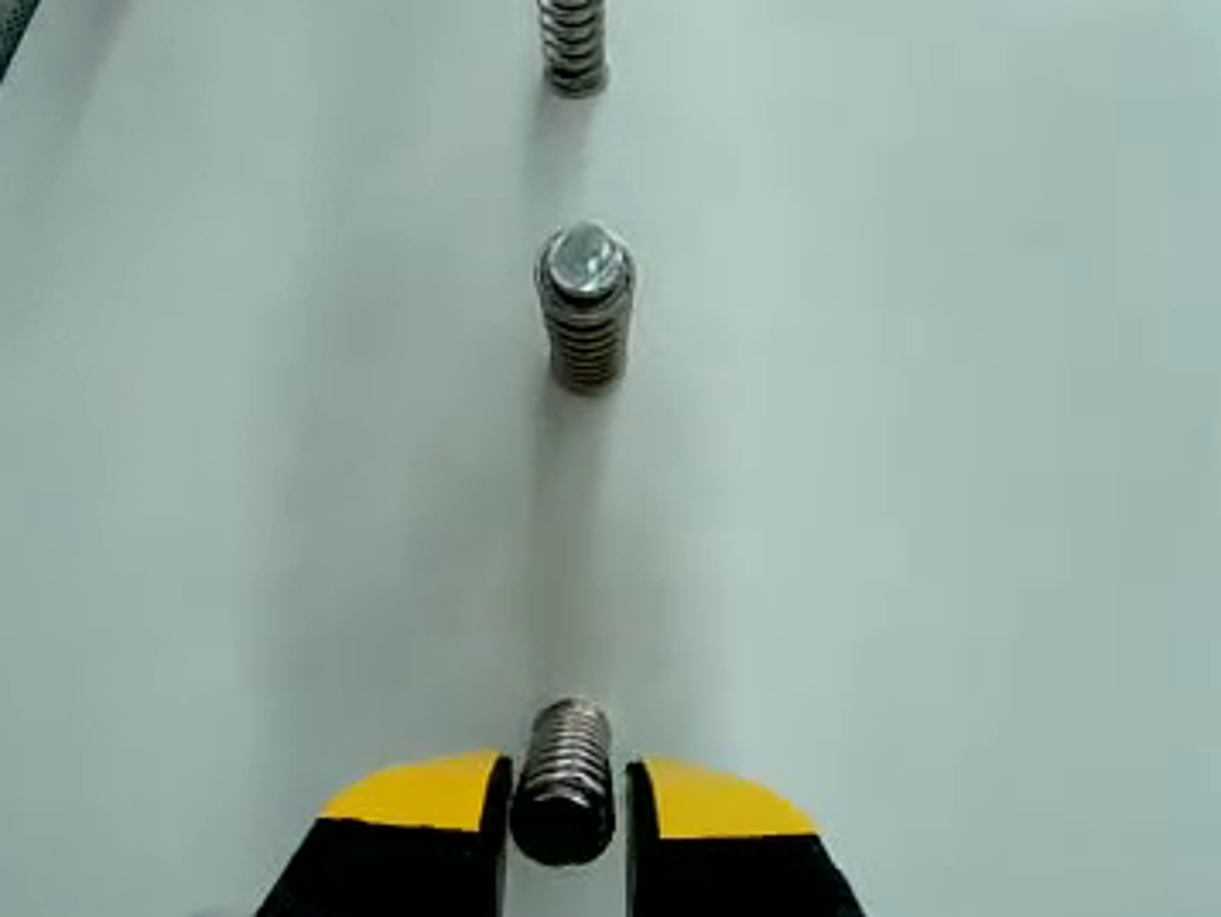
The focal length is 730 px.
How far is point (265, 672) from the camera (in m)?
0.153
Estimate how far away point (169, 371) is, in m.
0.168
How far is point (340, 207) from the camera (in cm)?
17.3
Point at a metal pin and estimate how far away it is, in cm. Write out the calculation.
Position in the image: (589, 275)
Endpoints: (542, 307), (631, 307)
Apparent size = 631 - 542 = 89 px
Real size ≈ 1.4 cm
Distance from the camera = focal length · real size / apparent size = 730 · 1.4 / 89 = 11.5 cm
